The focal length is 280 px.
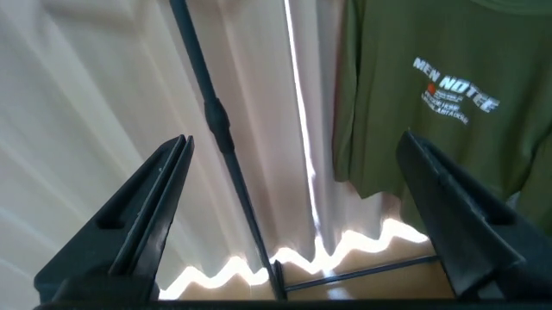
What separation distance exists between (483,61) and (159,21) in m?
0.512

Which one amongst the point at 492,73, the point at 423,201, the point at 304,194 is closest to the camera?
the point at 423,201

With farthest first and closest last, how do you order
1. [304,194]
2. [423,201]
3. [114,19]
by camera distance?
[304,194] → [114,19] → [423,201]

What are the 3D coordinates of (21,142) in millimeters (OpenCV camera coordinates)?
(-562, -37, 633)

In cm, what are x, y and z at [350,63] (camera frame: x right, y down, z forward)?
(16.2, -19.2, 56.3)

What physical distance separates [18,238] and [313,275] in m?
0.968

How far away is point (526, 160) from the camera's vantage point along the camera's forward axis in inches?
15.73

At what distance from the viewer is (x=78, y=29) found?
485 mm

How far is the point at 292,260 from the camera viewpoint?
3.698 ft

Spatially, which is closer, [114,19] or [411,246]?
[114,19]

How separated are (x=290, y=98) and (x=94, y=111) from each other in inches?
16.70

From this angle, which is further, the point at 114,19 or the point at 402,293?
the point at 402,293

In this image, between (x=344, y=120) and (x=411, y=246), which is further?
(x=411, y=246)

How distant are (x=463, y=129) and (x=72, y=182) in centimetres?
89.1

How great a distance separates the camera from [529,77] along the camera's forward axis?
1.156 ft

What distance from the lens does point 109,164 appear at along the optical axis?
745 millimetres

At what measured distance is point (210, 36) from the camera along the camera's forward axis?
565 millimetres

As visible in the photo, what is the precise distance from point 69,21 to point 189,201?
0.531 meters

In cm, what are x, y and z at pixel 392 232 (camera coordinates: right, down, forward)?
(48.7, 29.2, 111.0)

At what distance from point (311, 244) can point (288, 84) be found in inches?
25.90

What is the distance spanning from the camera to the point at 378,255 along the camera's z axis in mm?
1076

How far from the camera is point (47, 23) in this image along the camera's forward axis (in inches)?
18.41

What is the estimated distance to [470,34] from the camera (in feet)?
1.241
